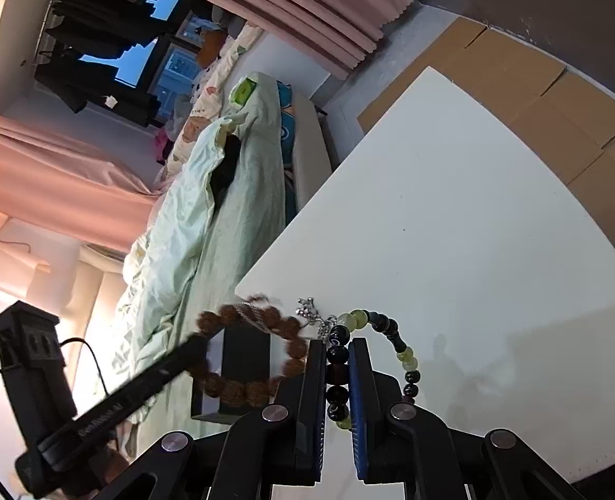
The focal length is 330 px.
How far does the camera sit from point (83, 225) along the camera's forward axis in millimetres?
2094

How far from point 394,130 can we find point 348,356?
0.854ft

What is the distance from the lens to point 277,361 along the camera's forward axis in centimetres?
34.3

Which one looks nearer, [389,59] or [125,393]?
[125,393]

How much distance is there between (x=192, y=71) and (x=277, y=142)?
6.386 ft

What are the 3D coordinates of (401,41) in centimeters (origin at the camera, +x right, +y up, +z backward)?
(43.1, 101.7, -129.6)

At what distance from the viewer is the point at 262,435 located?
0.069 m

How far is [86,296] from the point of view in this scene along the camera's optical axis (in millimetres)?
2136

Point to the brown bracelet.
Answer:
(245, 387)

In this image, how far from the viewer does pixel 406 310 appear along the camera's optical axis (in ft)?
0.705

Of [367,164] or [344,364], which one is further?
[367,164]

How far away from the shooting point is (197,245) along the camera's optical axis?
0.869 m

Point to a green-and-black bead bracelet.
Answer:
(406,356)

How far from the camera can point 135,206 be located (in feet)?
6.834

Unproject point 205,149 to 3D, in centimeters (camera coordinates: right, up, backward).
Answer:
(-30.7, 30.2, -91.2)

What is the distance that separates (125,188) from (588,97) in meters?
2.272

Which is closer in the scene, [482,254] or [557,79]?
[482,254]

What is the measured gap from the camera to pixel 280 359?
0.341m

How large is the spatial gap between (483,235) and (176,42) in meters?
2.831
